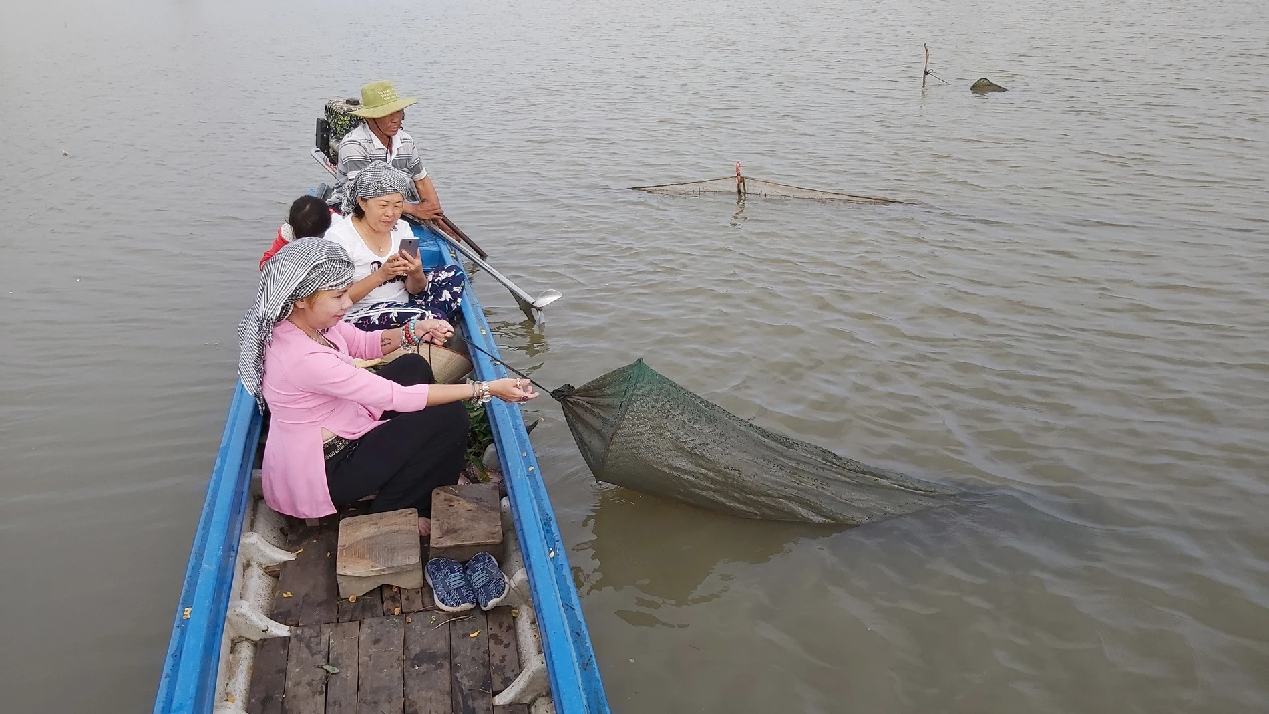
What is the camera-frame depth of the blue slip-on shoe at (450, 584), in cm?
311.7
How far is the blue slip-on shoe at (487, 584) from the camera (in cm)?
313.1
